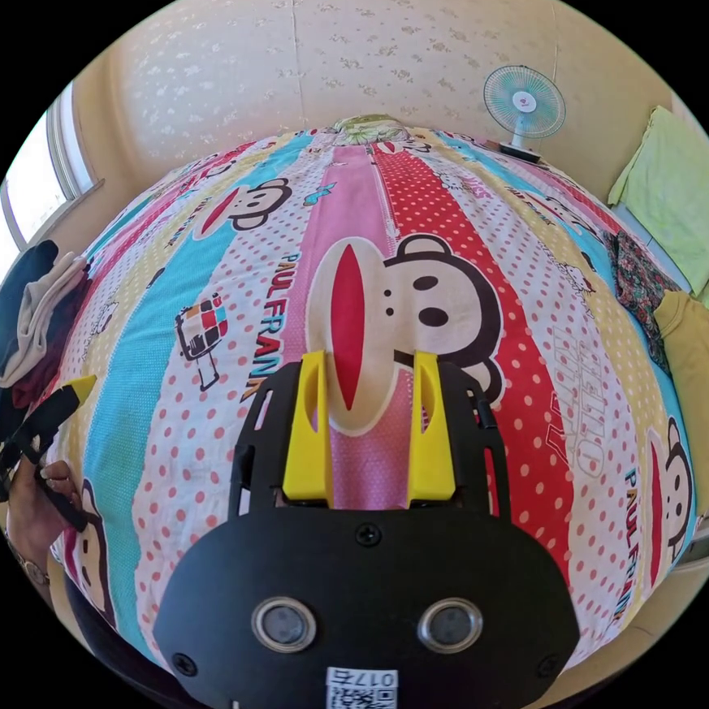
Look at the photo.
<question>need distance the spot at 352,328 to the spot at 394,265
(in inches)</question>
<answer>3.6 inches.</answer>
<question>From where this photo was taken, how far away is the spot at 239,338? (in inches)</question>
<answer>7.6 inches.</answer>
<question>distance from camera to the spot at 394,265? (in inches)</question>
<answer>8.9 inches.</answer>
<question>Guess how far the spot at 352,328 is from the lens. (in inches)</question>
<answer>7.4 inches.</answer>
